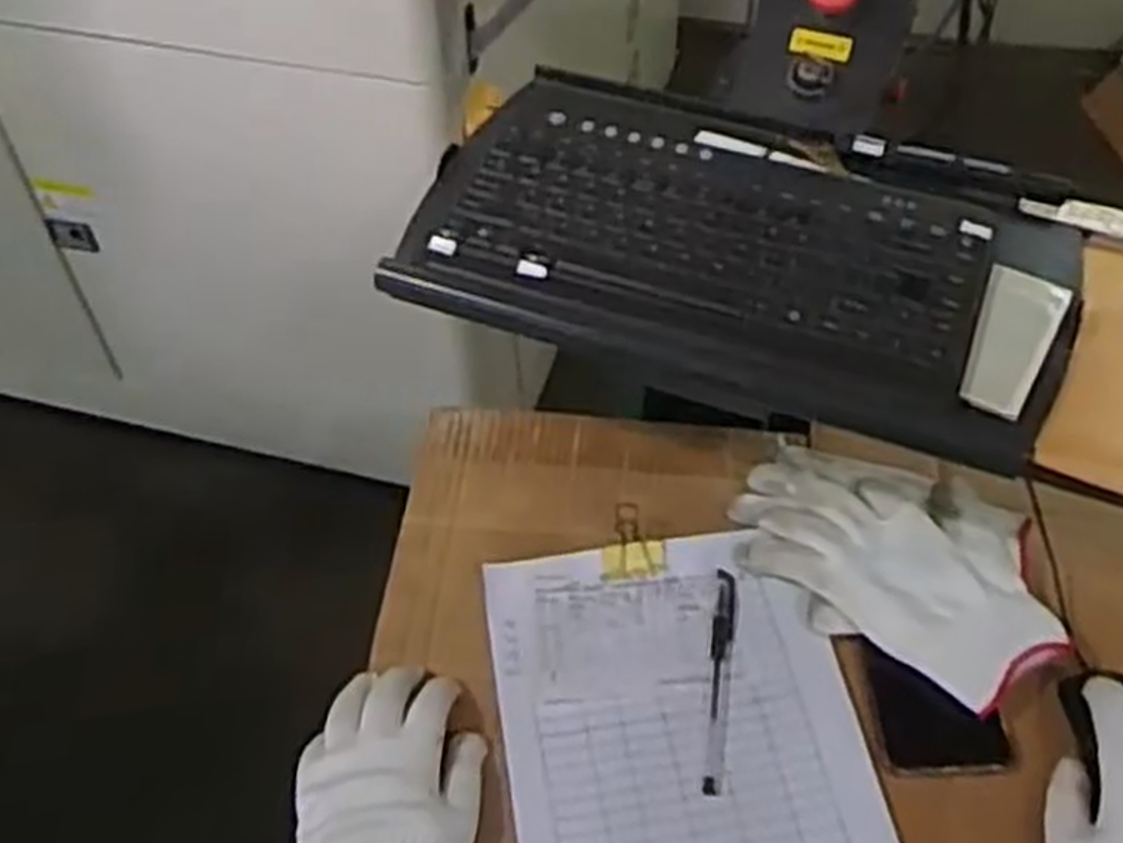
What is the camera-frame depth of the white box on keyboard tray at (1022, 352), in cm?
63.8
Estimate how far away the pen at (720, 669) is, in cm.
71.6
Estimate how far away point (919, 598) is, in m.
0.726
